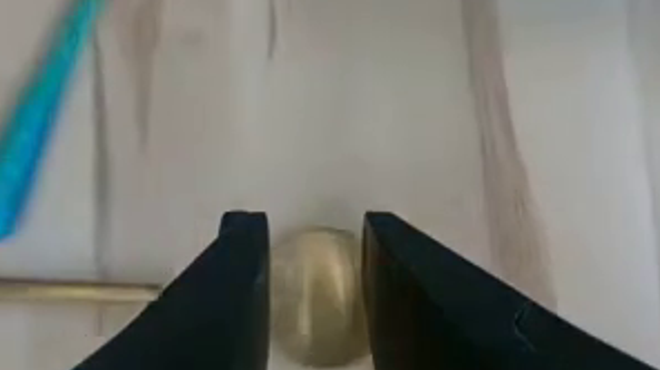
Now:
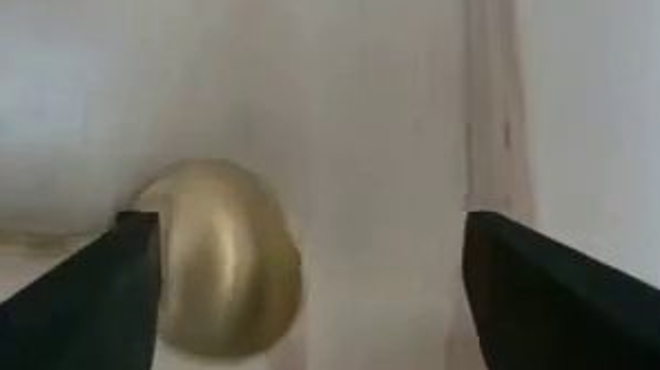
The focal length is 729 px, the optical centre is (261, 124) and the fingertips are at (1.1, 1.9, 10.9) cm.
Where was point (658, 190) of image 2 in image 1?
[633, 237]
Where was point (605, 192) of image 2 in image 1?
[593, 239]
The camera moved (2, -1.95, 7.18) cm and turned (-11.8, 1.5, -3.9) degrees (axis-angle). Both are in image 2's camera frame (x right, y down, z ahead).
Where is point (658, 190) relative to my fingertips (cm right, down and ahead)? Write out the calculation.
In image 1: (633, 237)
Lens distortion: small
Without the rotation = (633, 237) rotated by (11.8, -1.5, 3.9) degrees = (601, 109)
Parallax in y = 109 - 190 = -81 px
Pixels from centre = 109 - 124 = -15 px
Depth = (focal length × move down - pixels from centre × move ahead) / parallax = (729 × (-1.95) - (-15) × 7.18) / (-81) = (-1421.55 - (-107.7)) / (-81) = -1313.85 / (-81) = 16.2 cm
Right of the camera = (x - centre x) × depth / focal length = (658 - 261) × 16.2 / 729 = 8.8 cm
Down from the camera = (y - centre y) × depth / focal length = (190 - 124) × 16.2 / 729 = 1.5 cm
From the fingertips = (right, down, depth) - fingertips = (8.8, 1.5, 16.2) - (1.1, 1.9, 10.9) = (7.7, -0.4, 5.3) cm
If I closed now, would that point be between the fingertips? no
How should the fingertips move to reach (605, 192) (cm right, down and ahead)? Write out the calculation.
In image 1: (593, 239)
Lens distortion: small
Without the rotation = (593, 239) rotated by (11.8, -1.5, 3.9) degrees = (562, 109)
Parallax in y = 109 - 192 = -83 px
Pixels from centre = 109 - 124 = -15 px
Depth = (focal length × move down - pixels from centre × move ahead) / parallax = (729 × (-1.95) - (-15) × 7.18) / (-83) = (-1421.55 - (-107.7)) / (-83) = -1313.85 / (-83) = 15.8 cm
Right of the camera = (x - centre x) × depth / focal length = (605 - 261) × 15.8 / 729 = 7.5 cm
Down from the camera = (y - centre y) × depth / focal length = (192 - 124) × 15.8 / 729 = 1.5 cm
From the fingertips = (right, down, depth) - fingertips = (7.5, 1.5, 15.8) - (1.1, 1.9, 10.9) = (6.4, -0.4, 4.9) cm
If I closed now, would that point be between the fingertips? no
